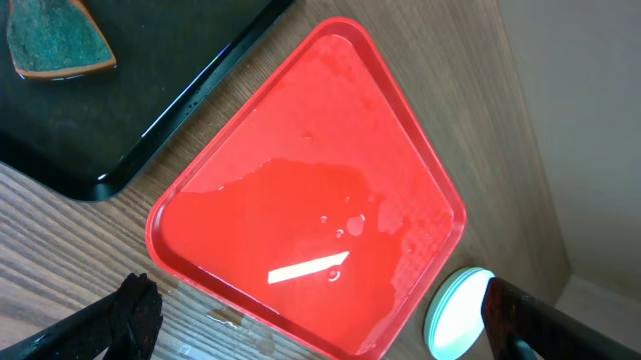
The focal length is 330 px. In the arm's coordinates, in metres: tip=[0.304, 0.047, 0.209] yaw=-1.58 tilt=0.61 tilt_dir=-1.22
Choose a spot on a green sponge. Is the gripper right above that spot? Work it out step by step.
Green sponge: at (55, 45)
Going straight down, the gripper lands at: (177, 164)
Offset right in the picture ≈ -0.067 m
Offset up in the picture ≈ 0.085 m
Picture right, in the arm's axes = (cos(yaw), sin(yaw)) = (cos(-1.58), sin(-1.58)) = (-0.009, -1.000)
Picture up, in the arm's axes = (-sin(yaw), cos(yaw)) = (1.000, -0.009)
Move = offset right × picture right + offset up × picture up = -0.067 × (-0.009, -1.000) + 0.085 × (1.000, -0.009) = (0.086, 0.066) m
New position = tip + move = (0.304, 0.047) + (0.086, 0.066) = (0.390, 0.113) m
Length of the move = √(0.086² + 0.066²) = 0.108 m
Lined up (within 0.02 m)? 0.108 ≥ 0.02, so no
